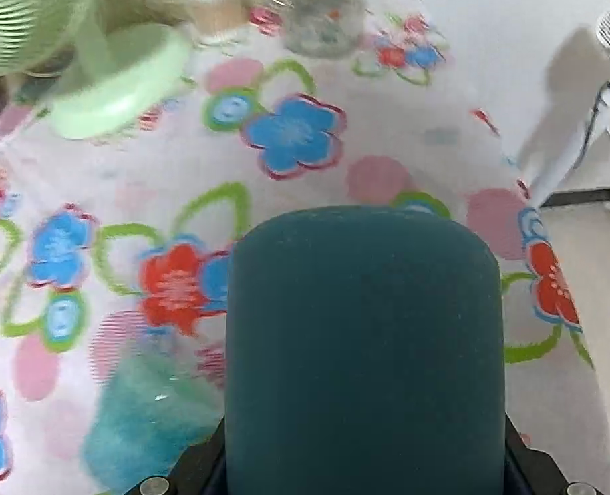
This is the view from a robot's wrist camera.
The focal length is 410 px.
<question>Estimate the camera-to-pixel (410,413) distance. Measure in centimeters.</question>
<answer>6.2</answer>
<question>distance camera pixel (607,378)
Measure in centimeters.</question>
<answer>88.2</answer>
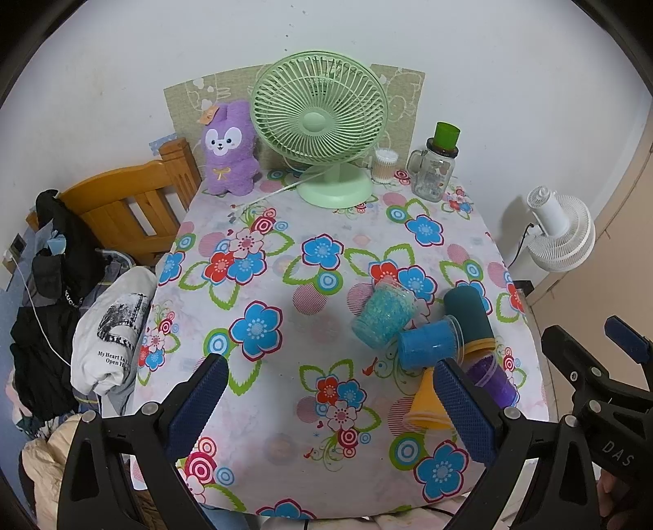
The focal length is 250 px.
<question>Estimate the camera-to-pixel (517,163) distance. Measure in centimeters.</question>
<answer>56.0</answer>
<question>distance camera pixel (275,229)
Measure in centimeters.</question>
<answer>48.2</answer>
